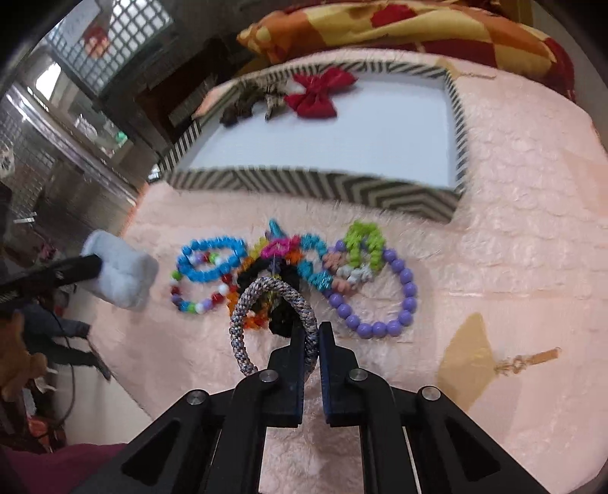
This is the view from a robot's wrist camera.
Of the surface at [332, 238] and the surface at [391, 304], the one farther from the camera is the surface at [332, 238].
Going straight from the surface at [391, 304] to the surface at [400, 119] covers 192 mm.
The surface at [398, 209] and the surface at [307, 155] sit about 108 mm from each other.
